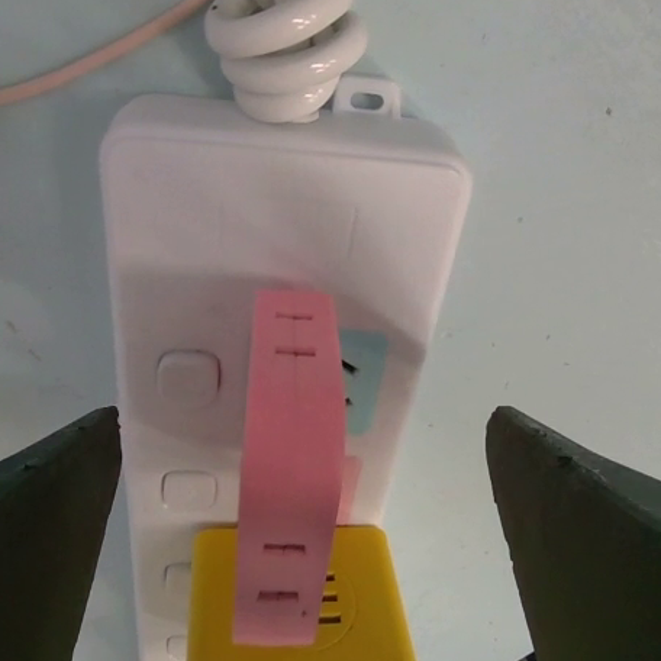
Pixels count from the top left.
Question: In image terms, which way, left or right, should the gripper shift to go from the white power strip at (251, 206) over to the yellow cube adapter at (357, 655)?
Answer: right

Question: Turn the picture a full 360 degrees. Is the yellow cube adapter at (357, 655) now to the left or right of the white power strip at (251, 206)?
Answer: right

